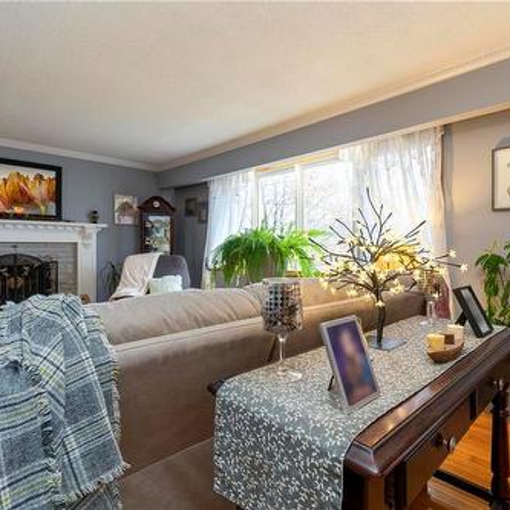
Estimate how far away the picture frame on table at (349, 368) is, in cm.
82.0
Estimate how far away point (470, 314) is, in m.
1.382
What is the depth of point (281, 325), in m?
0.962
